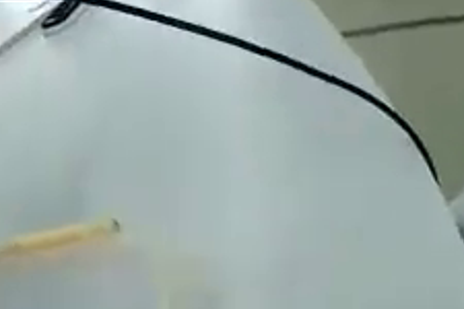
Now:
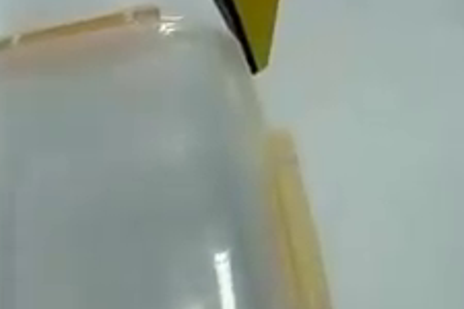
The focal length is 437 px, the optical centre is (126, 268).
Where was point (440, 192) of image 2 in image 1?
out of view
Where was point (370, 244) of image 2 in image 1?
out of view
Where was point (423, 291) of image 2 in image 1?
out of view
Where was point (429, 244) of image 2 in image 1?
out of view
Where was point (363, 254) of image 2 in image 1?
out of view
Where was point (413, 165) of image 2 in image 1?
out of view
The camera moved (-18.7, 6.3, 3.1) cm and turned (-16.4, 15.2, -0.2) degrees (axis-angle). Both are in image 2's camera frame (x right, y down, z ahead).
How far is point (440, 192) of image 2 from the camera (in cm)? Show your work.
Match in image 1: out of view, so can't triangulate
Depth by eye ~ 16.6 cm
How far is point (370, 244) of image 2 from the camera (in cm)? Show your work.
Match in image 1: out of view, so can't triangulate
Depth by eye ~ 16.7 cm
